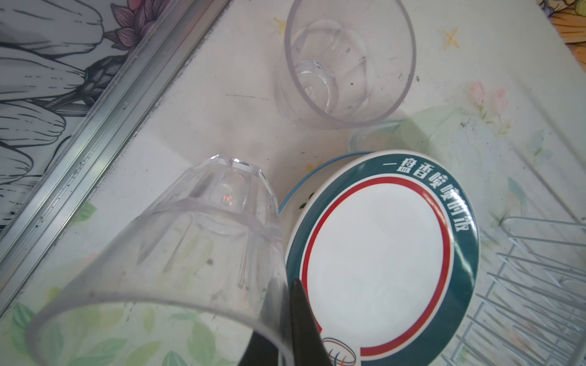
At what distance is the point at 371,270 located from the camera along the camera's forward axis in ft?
0.69

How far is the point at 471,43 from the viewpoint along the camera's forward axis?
24.5 cm

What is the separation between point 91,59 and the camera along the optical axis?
6.99 inches

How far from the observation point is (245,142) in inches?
7.77

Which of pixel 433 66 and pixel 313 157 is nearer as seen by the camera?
pixel 313 157

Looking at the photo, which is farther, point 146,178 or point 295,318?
point 146,178

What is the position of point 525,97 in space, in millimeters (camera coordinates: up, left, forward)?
(95, -313, 267)

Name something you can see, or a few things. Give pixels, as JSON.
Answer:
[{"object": "aluminium frame rail", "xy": [95, 143]}]

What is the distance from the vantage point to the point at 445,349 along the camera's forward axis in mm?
199

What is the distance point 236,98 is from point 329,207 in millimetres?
126

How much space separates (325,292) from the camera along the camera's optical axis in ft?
0.61

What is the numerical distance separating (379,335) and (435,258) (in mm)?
92

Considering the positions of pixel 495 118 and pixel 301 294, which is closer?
pixel 301 294

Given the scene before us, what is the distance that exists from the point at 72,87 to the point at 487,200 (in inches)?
18.30

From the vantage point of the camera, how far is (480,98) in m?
0.25

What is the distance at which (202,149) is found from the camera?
19.0 cm

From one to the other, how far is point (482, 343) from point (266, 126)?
0.39 metres

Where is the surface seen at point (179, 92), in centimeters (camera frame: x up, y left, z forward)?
(7.0, 9.5, 18.5)
